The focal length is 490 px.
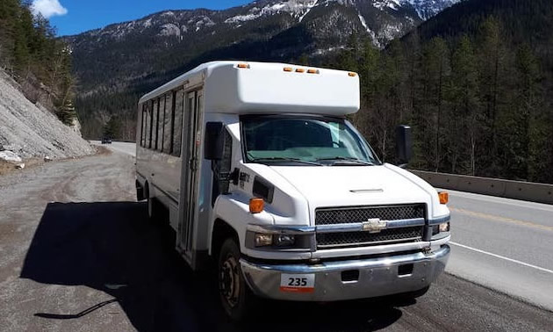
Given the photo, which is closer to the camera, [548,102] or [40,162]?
[40,162]

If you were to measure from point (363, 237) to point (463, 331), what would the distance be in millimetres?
1368

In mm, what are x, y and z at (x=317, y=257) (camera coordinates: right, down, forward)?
(348, 782, 4152)

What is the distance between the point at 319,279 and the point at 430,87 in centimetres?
5728

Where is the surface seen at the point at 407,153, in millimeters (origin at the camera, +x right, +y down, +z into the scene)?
(1590, -154, 5902)

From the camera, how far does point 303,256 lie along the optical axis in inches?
163

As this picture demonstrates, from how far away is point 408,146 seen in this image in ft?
19.4

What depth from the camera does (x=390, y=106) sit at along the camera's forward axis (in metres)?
58.0

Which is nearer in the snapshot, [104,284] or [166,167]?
[104,284]

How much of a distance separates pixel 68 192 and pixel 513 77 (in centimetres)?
4689

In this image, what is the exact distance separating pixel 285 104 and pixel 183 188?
1878 millimetres

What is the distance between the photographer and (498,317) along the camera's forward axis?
16.3ft

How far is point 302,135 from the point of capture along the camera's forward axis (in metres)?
5.58

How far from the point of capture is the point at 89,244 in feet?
26.3

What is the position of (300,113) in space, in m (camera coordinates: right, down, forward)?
(0.28, -0.62, 5.75)

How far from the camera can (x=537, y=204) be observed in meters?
16.4

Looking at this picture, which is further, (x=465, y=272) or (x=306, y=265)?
(x=465, y=272)

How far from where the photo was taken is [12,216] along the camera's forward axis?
10.3 m

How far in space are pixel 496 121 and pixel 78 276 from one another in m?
49.9

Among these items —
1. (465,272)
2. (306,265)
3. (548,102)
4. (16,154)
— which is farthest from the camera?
(548,102)

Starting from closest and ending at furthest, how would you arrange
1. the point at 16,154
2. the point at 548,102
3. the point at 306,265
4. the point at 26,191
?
the point at 306,265
the point at 26,191
the point at 16,154
the point at 548,102

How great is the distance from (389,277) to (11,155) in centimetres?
2327

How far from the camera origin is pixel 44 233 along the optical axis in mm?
8797
